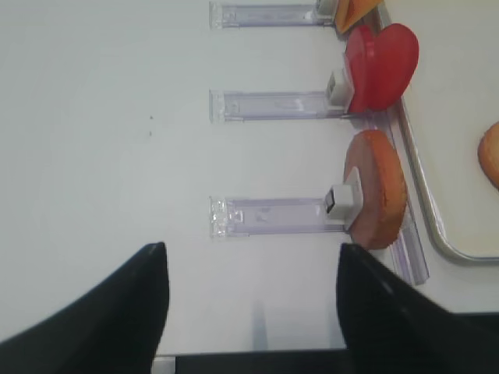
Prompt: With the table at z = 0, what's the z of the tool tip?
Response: about 8.6 inches

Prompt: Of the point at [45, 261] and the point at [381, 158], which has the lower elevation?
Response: the point at [45, 261]

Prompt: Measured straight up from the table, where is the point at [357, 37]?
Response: about 2.7 inches

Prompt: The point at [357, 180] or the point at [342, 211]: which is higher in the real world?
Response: the point at [357, 180]

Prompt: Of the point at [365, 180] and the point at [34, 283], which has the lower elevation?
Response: the point at [34, 283]

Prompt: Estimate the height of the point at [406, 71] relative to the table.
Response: about 2.8 inches

